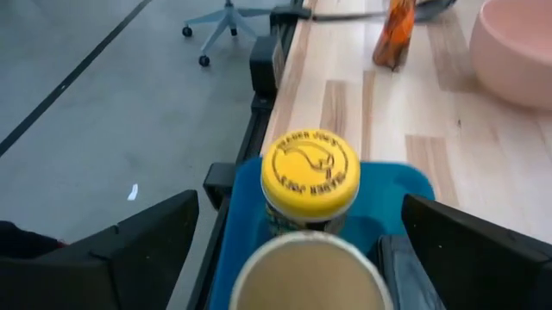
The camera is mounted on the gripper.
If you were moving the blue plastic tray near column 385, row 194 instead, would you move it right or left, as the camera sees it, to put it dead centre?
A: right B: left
B
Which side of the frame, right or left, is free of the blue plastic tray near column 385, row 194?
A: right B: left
B
